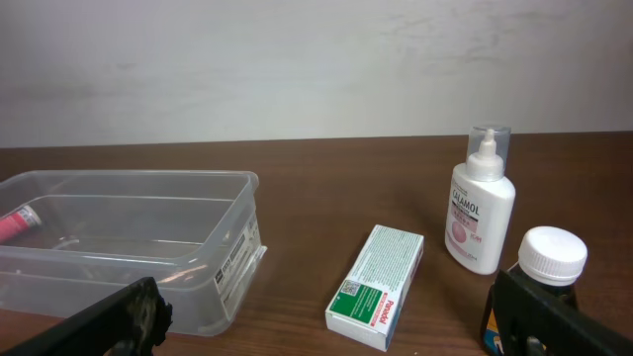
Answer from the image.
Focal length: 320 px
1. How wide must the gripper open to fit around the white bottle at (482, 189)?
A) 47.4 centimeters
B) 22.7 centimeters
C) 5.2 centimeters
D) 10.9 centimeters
C) 5.2 centimeters
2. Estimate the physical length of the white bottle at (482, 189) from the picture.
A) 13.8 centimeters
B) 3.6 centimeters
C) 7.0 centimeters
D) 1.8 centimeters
A) 13.8 centimeters
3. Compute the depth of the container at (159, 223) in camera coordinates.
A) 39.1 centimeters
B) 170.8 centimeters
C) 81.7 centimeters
A) 39.1 centimeters
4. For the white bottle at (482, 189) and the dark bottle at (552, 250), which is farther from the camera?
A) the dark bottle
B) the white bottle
B) the white bottle
